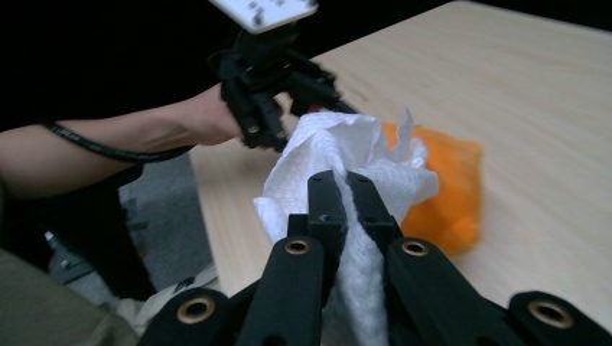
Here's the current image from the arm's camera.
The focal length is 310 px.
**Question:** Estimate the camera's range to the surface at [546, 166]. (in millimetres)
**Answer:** 300mm.

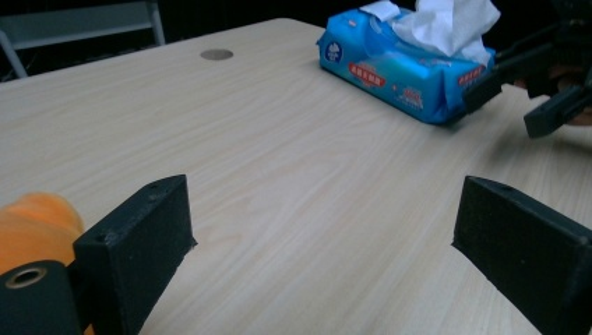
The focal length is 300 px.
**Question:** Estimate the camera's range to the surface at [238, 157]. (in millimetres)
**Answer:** 277mm.

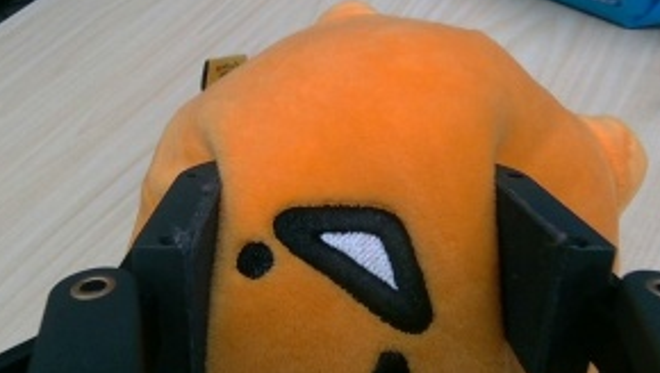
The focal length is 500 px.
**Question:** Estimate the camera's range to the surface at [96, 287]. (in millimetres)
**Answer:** 66mm.

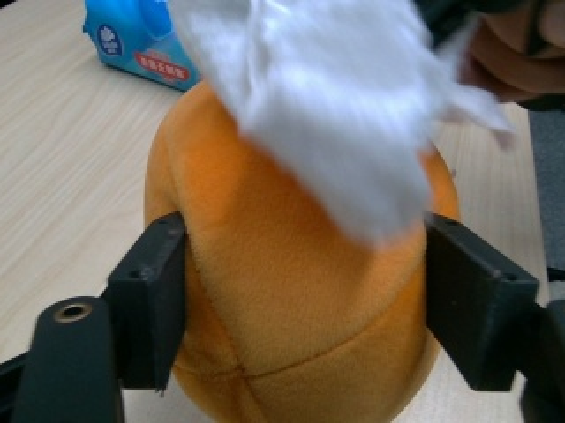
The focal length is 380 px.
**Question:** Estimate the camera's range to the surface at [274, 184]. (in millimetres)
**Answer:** 78mm.

